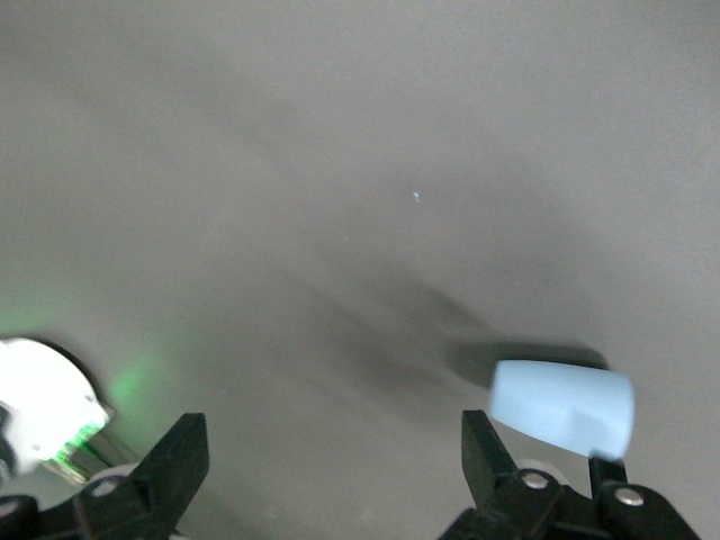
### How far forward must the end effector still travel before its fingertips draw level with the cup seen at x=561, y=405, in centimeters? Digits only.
20

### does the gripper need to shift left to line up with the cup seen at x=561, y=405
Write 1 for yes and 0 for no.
0

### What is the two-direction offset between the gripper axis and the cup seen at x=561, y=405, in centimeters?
18 right, 7 down

